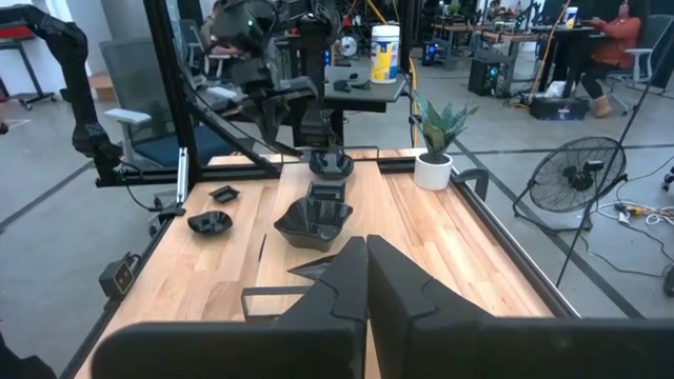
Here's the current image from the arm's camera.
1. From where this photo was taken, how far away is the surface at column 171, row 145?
200.3 centimeters.
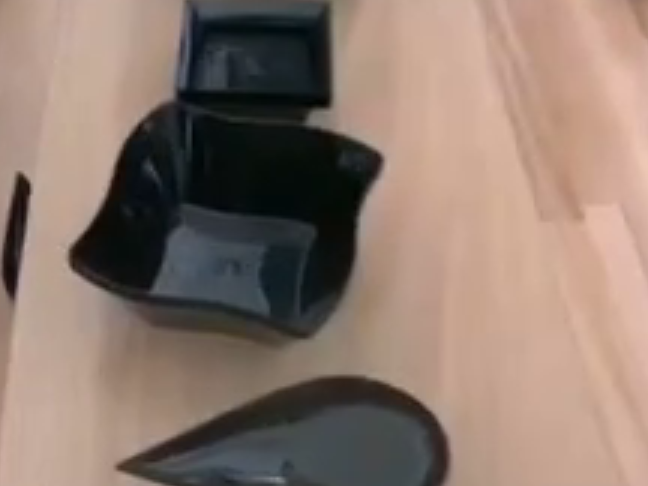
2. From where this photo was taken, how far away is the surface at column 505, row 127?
42.1 centimeters.
